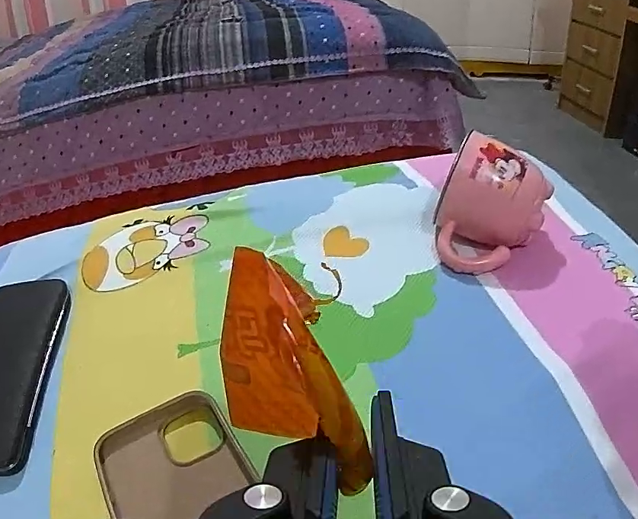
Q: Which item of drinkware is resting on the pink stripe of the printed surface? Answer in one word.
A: Mug
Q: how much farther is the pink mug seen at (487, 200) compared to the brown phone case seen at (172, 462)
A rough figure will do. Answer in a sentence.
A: Relative to the brown phone case seen at (172, 462), the pink mug seen at (487, 200) is further back by 88 mm.
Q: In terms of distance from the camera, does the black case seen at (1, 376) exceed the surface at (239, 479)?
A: yes
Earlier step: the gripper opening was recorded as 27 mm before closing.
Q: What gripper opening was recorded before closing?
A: The recorded gripper opening was 27 mm.
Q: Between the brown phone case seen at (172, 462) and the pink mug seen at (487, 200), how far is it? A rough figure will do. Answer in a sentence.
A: distance from the pink mug seen at (487, 200) to the brown phone case seen at (172, 462) is roughly 253 mm
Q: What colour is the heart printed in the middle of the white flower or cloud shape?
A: The heart is orange.
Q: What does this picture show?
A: A black two-fingered gripper holds a shiny orange piece of material over a colourful cartoon-print surface with a pink mug, a phone case and a black object on it, with a bed behind.
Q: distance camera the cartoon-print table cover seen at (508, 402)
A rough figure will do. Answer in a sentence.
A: Looking through the camera, the cartoon-print table cover seen at (508, 402) is about 231 mm away.
